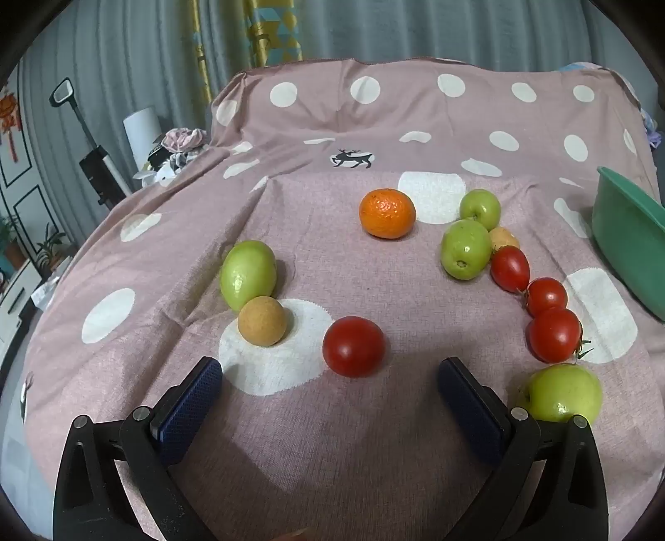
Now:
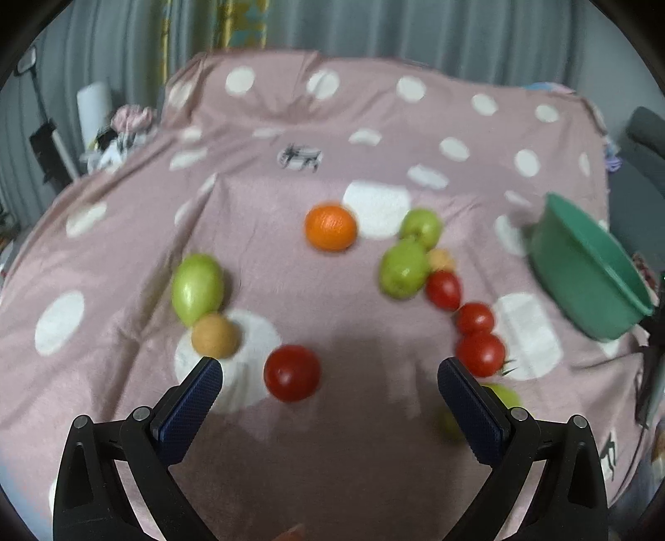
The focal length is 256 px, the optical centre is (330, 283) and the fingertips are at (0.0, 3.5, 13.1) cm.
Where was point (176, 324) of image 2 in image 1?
[224, 311]
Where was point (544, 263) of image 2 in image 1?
[606, 244]
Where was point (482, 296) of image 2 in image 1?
[550, 274]
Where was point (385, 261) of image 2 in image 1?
[444, 241]
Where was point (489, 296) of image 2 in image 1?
[558, 273]
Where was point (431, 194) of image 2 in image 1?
[485, 179]
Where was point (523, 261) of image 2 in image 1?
[587, 242]
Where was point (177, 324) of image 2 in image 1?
[225, 311]
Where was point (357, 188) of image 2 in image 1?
[410, 177]
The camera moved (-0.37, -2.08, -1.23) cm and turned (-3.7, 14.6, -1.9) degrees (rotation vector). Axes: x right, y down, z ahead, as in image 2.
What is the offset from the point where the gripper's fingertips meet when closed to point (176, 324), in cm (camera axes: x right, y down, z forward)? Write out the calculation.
In image 1: (224, 311)
Lens distortion: too large to triangulate
Depth ~ 13.9 cm
Right of the camera ~ -9.7 cm
Down from the camera ~ 2.6 cm
Offset = (right, down, depth) - fingertips = (-9.7, 2.6, 13.9) - (0.0, 3.5, 13.1) = (-9.7, -0.9, 0.8) cm
Is that point where the fingertips would close? no
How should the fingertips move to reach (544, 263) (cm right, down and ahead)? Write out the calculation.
In image 1: (606, 244)
Lens distortion: too large to triangulate
Depth ~ 20.4 cm
Right of the camera ~ 23.0 cm
Down from the camera ~ -2.2 cm
Offset = (right, down, depth) - fingertips = (23.0, -2.2, 20.4) - (0.0, 3.5, 13.1) = (23.0, -5.7, 7.3) cm
Is that point where the fingertips would close? no
